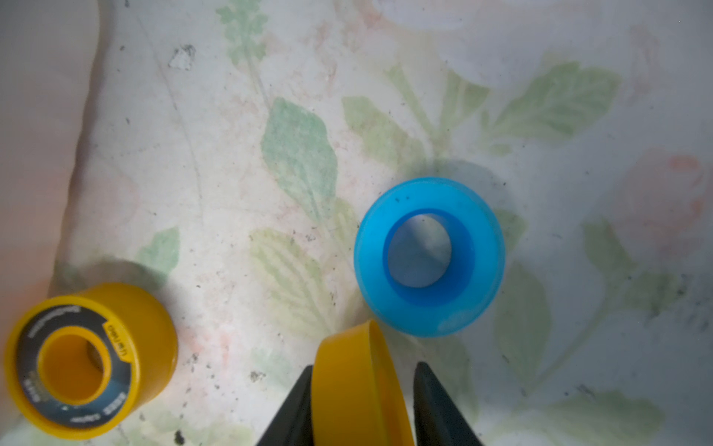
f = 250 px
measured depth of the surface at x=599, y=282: 12 centimeters
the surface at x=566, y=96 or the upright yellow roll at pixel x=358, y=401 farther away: the surface at x=566, y=96
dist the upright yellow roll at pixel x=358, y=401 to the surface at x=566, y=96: 14 centimeters
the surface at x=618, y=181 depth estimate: 11 centimeters
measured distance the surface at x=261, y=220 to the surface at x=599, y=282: 16 centimeters
